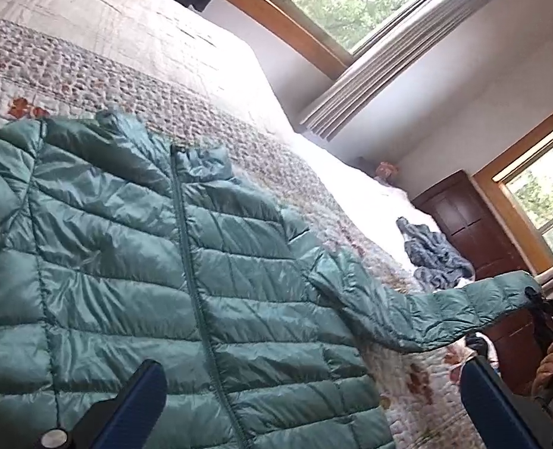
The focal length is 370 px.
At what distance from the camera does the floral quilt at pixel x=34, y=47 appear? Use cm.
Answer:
40 cm
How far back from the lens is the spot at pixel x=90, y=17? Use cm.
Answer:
57 cm
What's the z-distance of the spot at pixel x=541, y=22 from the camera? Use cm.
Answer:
212 cm
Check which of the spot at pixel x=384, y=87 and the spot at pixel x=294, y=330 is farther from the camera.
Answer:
the spot at pixel x=384, y=87
